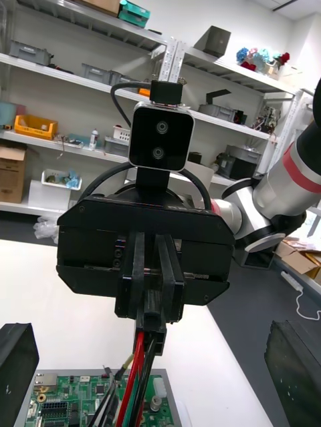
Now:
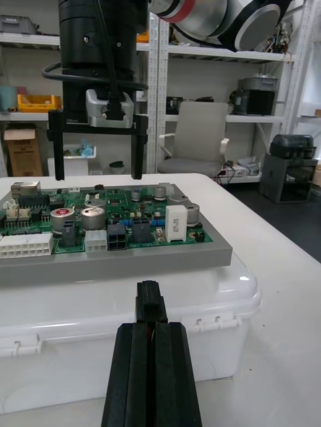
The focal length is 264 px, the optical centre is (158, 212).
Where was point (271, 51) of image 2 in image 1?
[259, 129]
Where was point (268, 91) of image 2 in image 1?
[251, 162]
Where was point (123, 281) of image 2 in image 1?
out of view
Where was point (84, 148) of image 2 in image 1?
[70, 178]
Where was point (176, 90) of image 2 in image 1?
hidden
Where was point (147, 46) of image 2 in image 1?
hidden
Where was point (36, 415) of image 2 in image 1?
out of view
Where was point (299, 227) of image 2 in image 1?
[257, 296]
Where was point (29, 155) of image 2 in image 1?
[12, 174]
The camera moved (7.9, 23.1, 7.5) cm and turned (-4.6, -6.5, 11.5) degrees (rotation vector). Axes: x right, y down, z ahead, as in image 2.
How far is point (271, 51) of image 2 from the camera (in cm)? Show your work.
Same point in image 1: (259, 129)
Lens distortion: too large to triangulate
Estimated depth: about 262.8 cm
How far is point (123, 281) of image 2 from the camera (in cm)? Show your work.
Same point in image 1: out of view, so can't triangulate
Estimated depth: about 18.4 cm
